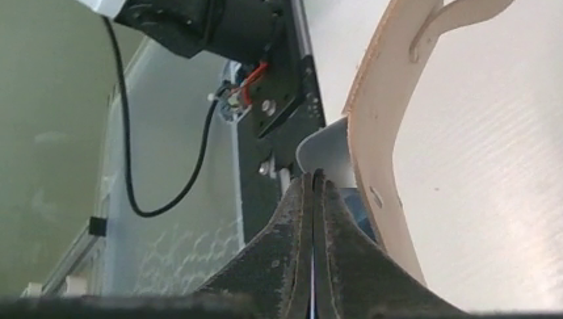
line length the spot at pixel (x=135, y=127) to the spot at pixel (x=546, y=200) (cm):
72.5
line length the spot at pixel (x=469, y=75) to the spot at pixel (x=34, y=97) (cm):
101.1
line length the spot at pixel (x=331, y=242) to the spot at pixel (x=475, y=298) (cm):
21.2
